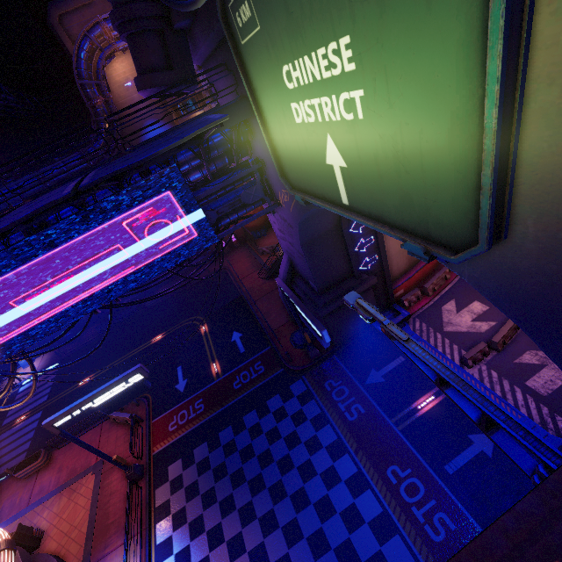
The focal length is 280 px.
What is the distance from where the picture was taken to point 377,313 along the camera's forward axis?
4.33 meters

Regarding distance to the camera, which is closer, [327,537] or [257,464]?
[327,537]

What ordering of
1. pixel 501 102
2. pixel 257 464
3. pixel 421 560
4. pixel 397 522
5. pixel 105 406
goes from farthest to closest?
1. pixel 257 464
2. pixel 105 406
3. pixel 397 522
4. pixel 421 560
5. pixel 501 102

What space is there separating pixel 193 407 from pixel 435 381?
20677 mm

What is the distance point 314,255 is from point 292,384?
9014 millimetres

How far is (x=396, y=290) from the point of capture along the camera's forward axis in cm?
2061

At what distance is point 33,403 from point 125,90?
36635 millimetres

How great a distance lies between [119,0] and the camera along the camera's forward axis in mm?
10273

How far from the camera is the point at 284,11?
5.38 metres

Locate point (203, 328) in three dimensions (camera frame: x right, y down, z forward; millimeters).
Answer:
(-7610, 4686, 27516)

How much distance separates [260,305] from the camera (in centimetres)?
2677

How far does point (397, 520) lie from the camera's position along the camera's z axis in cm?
1213

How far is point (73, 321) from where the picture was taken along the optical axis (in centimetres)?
1320

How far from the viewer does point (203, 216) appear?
12945 millimetres

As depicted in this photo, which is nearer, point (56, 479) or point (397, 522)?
point (397, 522)

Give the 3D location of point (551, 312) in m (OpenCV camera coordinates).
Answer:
(4.35, 0.50, 4.51)

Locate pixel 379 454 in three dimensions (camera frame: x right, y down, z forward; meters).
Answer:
(4.99, 8.77, 14.20)

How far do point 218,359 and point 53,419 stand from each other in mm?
11379

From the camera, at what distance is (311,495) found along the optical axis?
13.9 metres

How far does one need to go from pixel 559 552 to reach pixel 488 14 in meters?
4.39

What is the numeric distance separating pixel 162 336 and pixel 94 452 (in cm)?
1397

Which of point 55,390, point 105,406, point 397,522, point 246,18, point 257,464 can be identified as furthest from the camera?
point 55,390

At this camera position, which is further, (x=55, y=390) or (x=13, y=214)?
(x=55, y=390)
